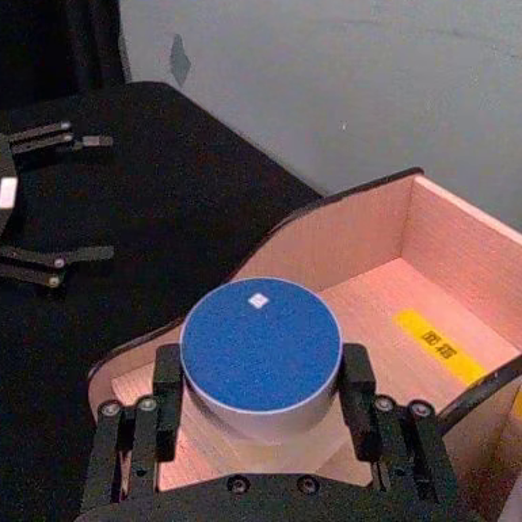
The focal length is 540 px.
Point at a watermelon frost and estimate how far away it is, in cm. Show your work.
Position in the image: (261, 357)
Opposite edges: (181, 336), (336, 374)
Size in pixels = sqrt((336 - 181)^2 + (374 - 336)^2) = 160 px
Actual size ≈ 4.5 cm
Distance from the camera = focal length * actual size / size in pixels = 540 * 4.5 / 160 = 15.2 cm
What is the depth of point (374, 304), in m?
0.275
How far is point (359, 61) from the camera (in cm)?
42.2
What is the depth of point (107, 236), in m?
0.473
